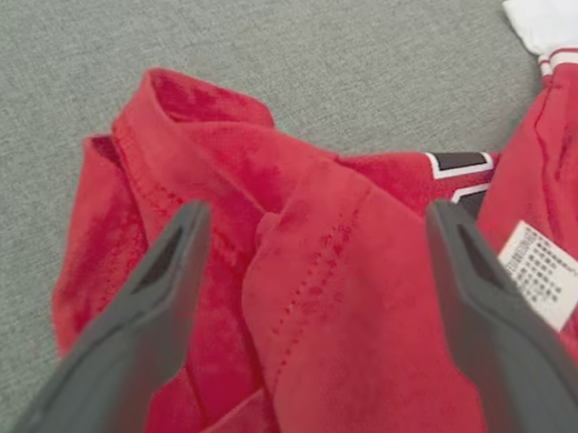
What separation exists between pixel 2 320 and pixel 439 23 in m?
0.23

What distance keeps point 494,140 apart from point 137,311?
18.6 centimetres

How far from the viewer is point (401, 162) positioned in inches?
7.21

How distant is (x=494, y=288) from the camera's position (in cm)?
8.3

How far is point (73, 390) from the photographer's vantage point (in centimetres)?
7.0

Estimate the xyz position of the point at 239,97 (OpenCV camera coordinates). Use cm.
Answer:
(-1.6, -4.1, 18.3)

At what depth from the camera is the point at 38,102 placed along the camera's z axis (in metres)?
0.20

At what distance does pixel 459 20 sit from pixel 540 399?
239 mm

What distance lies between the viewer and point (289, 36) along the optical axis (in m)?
0.24

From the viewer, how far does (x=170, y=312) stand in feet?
0.28

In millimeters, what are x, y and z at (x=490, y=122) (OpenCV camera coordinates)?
(88, -41, 230)

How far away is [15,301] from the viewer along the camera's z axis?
162 millimetres

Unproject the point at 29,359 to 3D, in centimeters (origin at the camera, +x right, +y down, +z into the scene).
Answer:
(-7.3, 4.0, 15.4)

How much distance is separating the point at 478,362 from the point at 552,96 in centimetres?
17.8

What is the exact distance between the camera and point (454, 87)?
0.24m

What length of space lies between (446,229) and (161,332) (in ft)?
0.17

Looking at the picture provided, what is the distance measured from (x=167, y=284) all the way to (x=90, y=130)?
13.0 centimetres

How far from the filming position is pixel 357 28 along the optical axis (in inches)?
9.90
